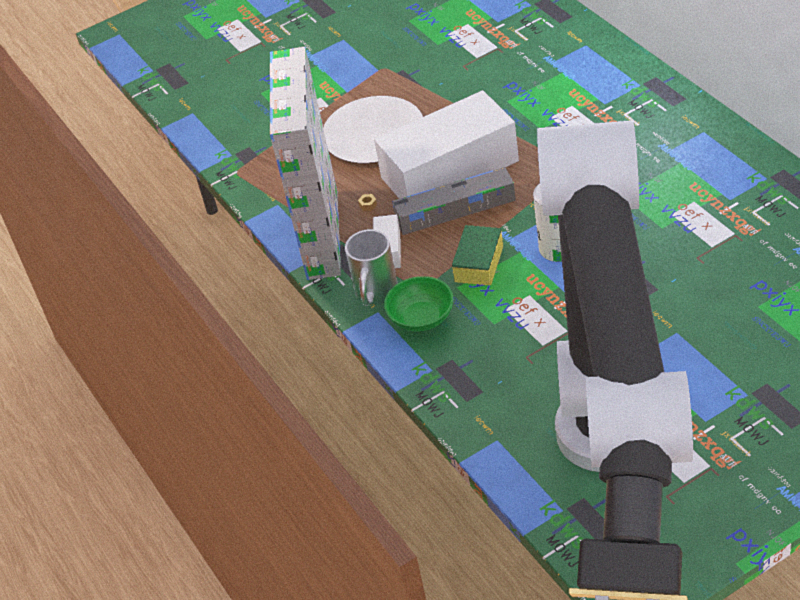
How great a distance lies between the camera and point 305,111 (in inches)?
87.83

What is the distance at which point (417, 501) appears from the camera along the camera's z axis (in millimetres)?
2970

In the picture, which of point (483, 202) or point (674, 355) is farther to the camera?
point (483, 202)

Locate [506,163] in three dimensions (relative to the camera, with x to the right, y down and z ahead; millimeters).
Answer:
(176, -226, 2536)

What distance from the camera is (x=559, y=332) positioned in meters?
2.268

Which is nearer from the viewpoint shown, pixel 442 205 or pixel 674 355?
pixel 674 355

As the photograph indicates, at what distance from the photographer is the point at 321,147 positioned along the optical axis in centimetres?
238.1

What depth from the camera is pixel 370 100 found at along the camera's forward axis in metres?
2.693

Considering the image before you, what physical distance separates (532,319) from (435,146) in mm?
357

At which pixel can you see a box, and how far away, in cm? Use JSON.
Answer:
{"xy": [447, 146], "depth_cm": 246.6}

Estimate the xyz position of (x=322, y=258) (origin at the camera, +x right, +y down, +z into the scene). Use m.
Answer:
(-0.121, -0.065, 2.386)

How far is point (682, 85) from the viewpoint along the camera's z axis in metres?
2.626

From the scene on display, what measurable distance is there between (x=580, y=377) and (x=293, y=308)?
147.3 centimetres

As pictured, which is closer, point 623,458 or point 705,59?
point 623,458

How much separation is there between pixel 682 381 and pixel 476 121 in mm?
918

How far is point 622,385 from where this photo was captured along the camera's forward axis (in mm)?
1693

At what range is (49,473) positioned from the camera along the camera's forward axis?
3147mm

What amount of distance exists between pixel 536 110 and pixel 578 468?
0.777 metres
